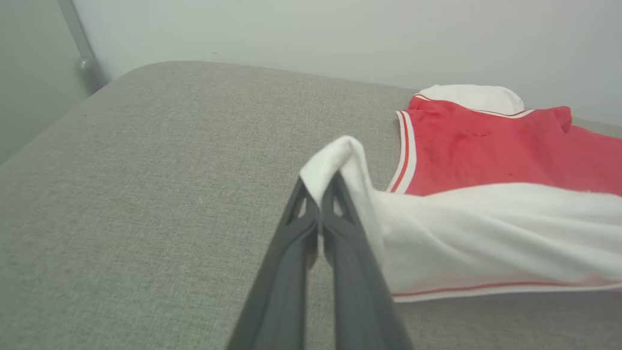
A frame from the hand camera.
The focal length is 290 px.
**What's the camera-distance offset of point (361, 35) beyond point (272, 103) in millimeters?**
182 millimeters.

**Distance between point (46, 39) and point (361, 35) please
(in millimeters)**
598 millimeters.

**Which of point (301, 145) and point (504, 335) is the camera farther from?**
Point (301, 145).

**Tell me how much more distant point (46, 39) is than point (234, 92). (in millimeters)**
189 millimeters.

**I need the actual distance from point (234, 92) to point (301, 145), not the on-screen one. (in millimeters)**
137 millimeters.

